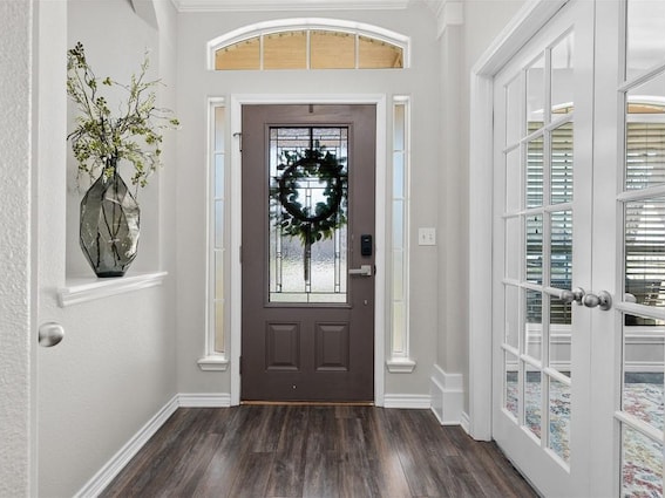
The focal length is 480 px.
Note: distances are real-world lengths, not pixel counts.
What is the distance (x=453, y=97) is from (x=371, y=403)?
1992 millimetres

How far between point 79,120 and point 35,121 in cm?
180

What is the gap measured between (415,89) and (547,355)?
6.19ft

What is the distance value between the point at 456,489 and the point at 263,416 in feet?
4.20

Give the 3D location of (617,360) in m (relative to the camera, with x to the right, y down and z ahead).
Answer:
(0.86, 0.34, 1.46)

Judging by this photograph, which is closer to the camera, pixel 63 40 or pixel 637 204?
pixel 637 204

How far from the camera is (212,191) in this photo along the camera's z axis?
10.3 ft

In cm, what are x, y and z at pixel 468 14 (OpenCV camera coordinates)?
(77, -134, 272)

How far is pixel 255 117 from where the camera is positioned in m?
3.11

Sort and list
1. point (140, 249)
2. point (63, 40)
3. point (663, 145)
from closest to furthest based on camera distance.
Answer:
point (663, 145) < point (63, 40) < point (140, 249)

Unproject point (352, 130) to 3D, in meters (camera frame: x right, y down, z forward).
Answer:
(0.13, -0.77, 3.11)

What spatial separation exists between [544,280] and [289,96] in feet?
6.39

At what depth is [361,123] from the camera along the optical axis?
3104 mm

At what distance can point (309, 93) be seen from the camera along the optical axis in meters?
3.08

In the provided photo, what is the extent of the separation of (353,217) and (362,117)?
2.14ft

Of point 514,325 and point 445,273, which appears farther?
point 445,273

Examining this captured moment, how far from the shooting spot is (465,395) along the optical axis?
2760 mm

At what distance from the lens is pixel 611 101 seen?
58.7 inches

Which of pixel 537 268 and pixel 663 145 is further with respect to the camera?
pixel 537 268

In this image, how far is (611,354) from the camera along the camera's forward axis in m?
1.48

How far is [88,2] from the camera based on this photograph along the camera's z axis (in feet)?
7.86

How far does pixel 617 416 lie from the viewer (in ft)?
4.78

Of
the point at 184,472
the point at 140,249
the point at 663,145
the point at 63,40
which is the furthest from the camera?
the point at 140,249
